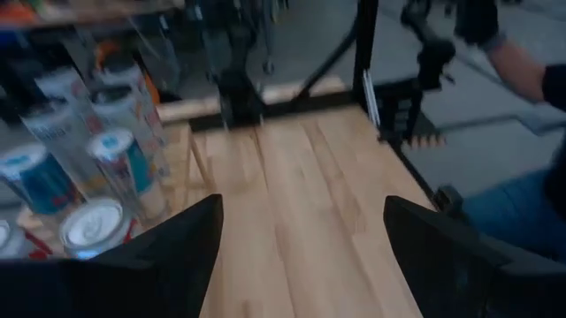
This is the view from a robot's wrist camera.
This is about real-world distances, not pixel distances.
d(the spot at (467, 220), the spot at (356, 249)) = 8.6 inches.
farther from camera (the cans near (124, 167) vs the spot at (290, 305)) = The spot at (290, 305).
